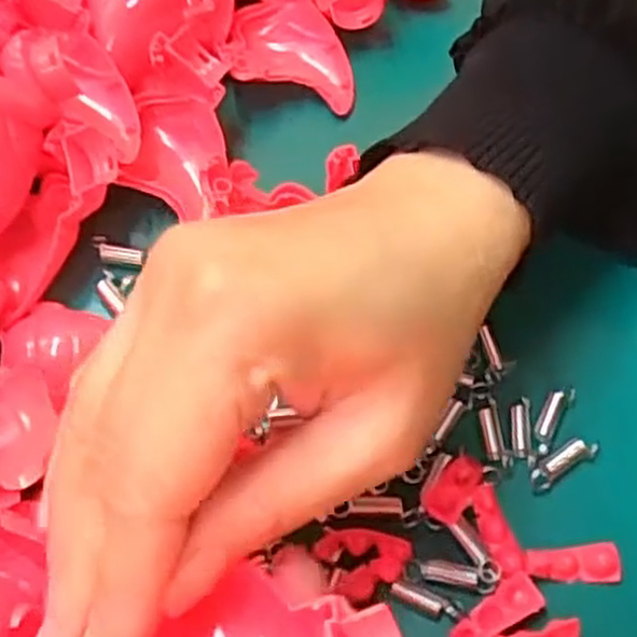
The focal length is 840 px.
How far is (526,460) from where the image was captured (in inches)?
10.66

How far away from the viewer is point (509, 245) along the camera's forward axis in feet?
0.725

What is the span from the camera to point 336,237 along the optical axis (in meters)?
0.192

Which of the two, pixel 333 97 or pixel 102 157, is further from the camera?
pixel 333 97

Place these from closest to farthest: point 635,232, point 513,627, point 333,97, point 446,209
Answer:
point 446,209
point 513,627
point 635,232
point 333,97

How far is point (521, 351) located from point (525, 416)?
27 mm

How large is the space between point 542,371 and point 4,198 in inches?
7.81

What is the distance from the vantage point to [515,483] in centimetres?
27.0

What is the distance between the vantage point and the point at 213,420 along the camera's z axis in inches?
6.69

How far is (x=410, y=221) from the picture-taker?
20.5 centimetres

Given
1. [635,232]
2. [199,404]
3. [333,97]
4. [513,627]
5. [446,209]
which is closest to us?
[199,404]

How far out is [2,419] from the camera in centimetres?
26.5

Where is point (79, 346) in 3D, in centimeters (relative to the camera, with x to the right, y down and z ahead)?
(-8.1, 0.9, 29.1)

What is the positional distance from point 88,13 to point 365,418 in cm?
21.2

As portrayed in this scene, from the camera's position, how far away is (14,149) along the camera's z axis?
0.959 ft

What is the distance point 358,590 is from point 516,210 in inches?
4.78

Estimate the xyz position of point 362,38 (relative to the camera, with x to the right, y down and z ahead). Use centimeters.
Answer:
(2.0, -12.6, 37.2)

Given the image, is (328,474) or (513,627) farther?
(513,627)

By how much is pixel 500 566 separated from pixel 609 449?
0.054 meters

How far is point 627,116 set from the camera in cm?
26.9

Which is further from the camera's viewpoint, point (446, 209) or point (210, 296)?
point (446, 209)

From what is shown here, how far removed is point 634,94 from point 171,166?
0.174 meters

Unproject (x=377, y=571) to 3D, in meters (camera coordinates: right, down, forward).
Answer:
(0.018, 0.076, 0.253)
